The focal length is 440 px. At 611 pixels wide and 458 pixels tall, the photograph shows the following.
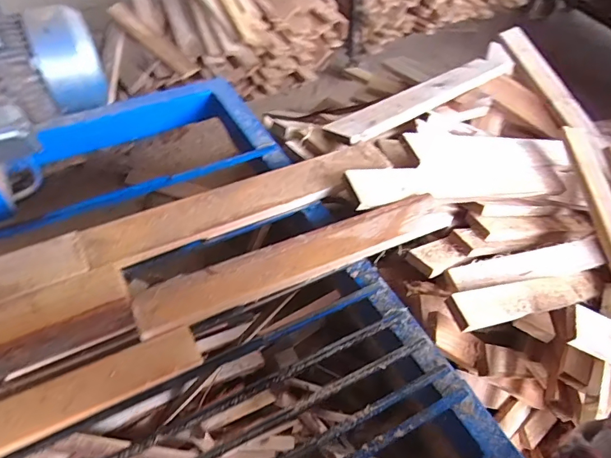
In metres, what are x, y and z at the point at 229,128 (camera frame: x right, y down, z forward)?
(-0.148, -0.191, 0.888)

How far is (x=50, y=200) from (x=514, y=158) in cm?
161.7

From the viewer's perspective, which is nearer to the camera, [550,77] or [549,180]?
[549,180]

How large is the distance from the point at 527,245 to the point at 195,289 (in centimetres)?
62.8

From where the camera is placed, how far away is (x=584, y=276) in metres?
0.780

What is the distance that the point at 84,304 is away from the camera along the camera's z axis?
545 mm

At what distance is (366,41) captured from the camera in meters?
2.116

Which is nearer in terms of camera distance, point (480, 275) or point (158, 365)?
point (158, 365)

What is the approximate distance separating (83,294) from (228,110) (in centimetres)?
46.7

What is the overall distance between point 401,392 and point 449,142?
1.814ft

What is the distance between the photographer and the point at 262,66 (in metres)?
1.820

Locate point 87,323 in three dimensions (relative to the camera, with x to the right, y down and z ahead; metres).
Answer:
(-0.266, 0.116, 0.529)

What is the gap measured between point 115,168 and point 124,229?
141.6 cm

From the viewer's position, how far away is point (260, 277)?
0.586 m

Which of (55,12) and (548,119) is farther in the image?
(548,119)

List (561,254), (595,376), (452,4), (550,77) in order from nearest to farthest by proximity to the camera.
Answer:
1. (595,376)
2. (561,254)
3. (550,77)
4. (452,4)

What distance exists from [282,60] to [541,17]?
1400mm

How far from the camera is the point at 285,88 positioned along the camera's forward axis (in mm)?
1945

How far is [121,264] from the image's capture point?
1.944ft

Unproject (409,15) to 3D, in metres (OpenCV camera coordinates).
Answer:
(0.454, -0.915, 2.015)

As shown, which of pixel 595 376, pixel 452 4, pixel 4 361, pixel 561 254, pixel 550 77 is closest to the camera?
pixel 4 361

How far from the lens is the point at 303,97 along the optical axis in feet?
7.648

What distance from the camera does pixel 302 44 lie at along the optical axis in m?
1.878
